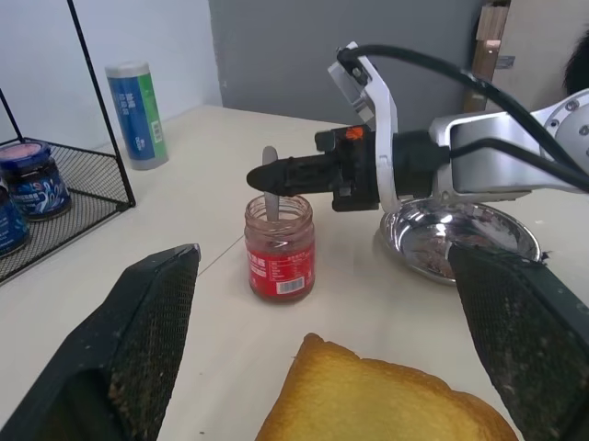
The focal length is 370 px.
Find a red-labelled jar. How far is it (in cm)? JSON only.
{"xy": [281, 245], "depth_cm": 27.5}
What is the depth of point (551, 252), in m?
0.357
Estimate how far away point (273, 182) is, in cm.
28.0
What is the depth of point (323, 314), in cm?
29.9
